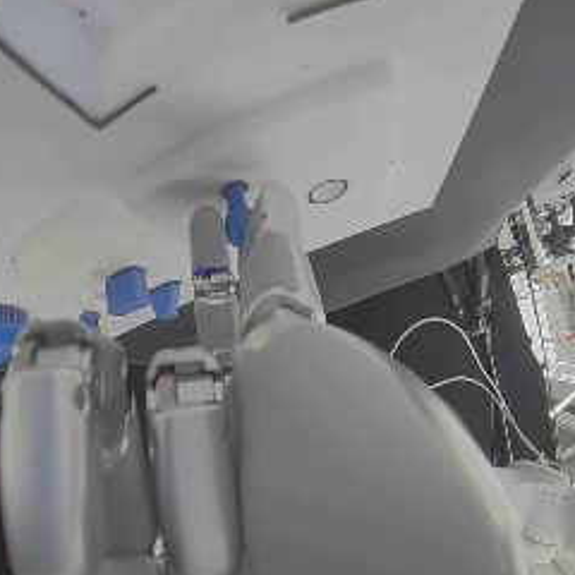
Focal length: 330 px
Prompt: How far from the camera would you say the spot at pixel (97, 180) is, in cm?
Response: It's 10.9 centimetres away.

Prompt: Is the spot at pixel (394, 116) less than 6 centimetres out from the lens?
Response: no

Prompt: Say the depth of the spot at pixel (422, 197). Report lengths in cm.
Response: I'd say 22.8 centimetres.

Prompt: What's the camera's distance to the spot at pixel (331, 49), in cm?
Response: About 8.9 centimetres.

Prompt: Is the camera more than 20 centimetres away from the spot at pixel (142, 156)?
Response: no

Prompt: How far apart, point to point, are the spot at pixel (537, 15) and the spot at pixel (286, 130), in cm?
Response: It's about 10.8 centimetres.

